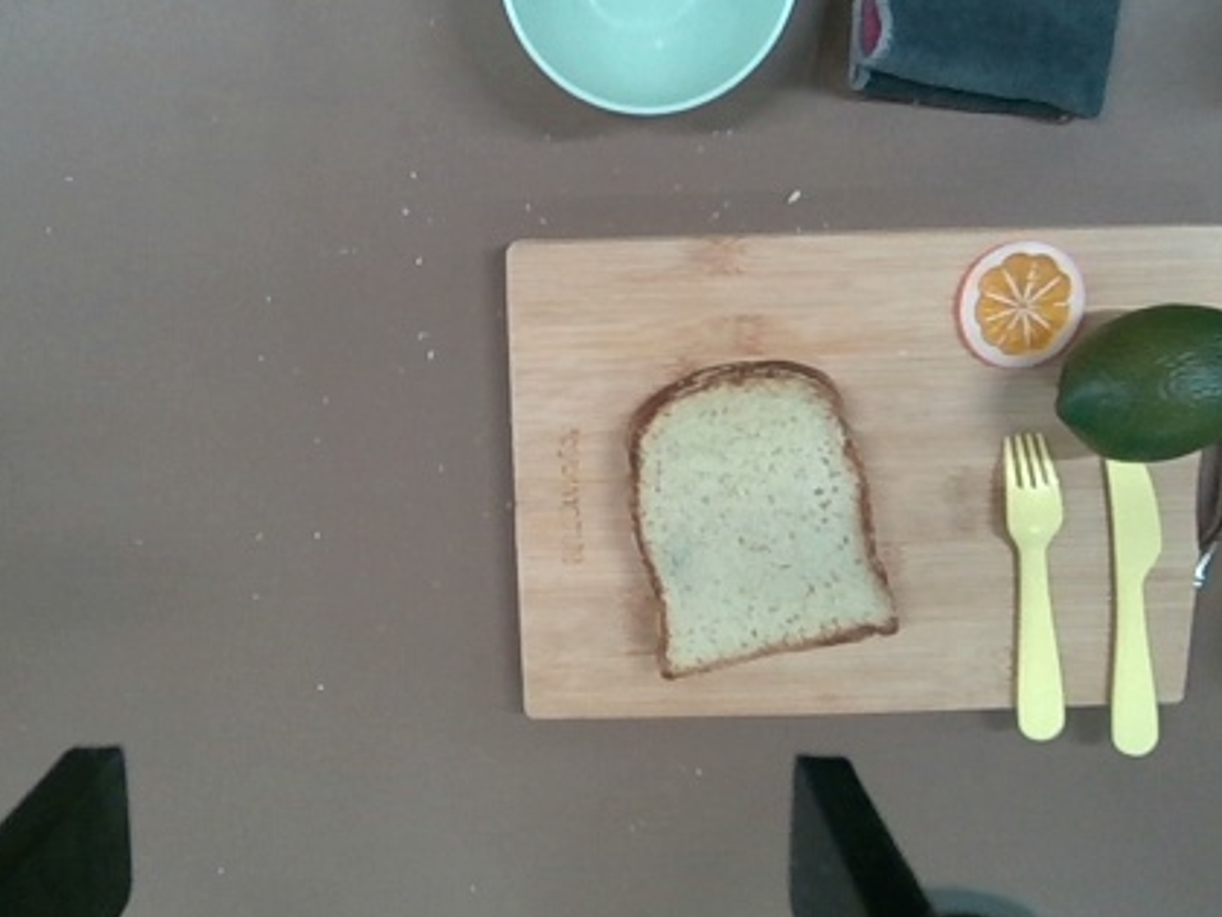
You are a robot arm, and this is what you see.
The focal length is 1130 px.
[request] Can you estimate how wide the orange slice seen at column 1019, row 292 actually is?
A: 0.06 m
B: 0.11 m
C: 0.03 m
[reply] A
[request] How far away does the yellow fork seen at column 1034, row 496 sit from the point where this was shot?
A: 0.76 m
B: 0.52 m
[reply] B
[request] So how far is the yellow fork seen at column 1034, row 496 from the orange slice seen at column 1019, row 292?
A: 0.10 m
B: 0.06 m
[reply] A
